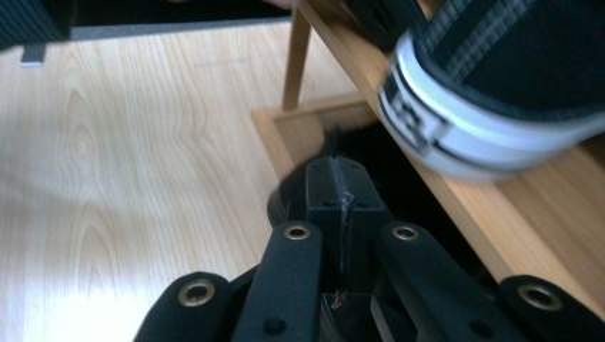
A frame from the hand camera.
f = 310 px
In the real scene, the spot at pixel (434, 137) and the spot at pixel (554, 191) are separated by 6.5 cm, point to point.
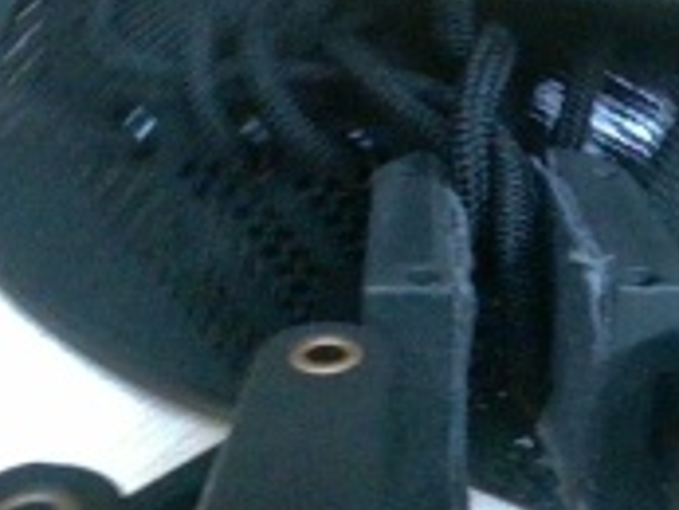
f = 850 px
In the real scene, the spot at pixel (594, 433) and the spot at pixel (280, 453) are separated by 3.4 cm, point to point.
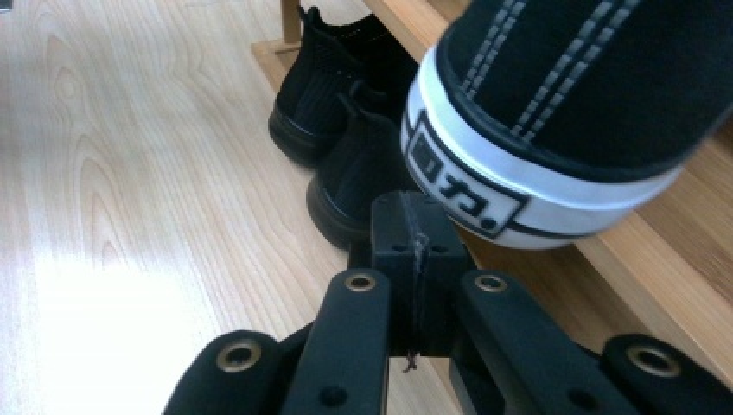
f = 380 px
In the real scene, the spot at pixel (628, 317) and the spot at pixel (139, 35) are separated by 55.7 cm, point to point.
